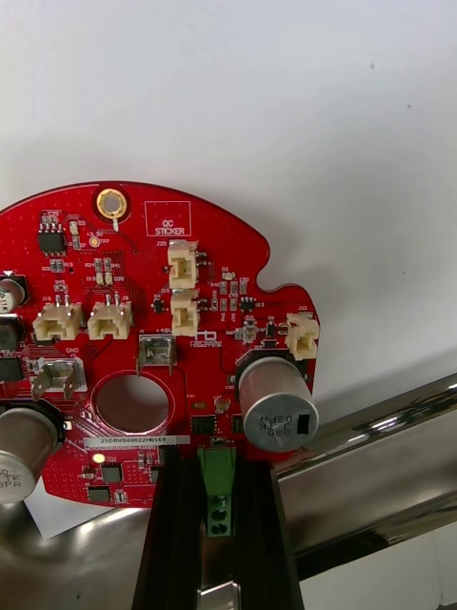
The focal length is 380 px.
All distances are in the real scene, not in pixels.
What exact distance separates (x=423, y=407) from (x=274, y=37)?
117mm

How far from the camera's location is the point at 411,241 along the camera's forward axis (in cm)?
10.9

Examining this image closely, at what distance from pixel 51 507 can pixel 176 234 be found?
10.0cm

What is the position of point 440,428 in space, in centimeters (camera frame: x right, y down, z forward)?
(7.0, 4.2, 11.8)

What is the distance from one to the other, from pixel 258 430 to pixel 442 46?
107 mm

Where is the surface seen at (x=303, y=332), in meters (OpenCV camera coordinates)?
(0.021, 0.009, 0.093)

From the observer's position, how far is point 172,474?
0.335ft

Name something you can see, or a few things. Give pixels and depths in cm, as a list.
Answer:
- round red circuit board (143, 324): 9.4 cm

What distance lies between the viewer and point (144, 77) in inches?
3.46

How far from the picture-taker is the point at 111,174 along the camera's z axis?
94 millimetres

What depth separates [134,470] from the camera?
0.11m

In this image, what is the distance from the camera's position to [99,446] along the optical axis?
106 mm

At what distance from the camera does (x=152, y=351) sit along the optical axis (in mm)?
96

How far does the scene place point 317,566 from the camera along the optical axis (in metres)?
0.11

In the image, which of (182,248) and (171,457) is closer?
(182,248)

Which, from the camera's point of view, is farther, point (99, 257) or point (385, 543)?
point (385, 543)

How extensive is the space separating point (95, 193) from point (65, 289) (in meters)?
0.02
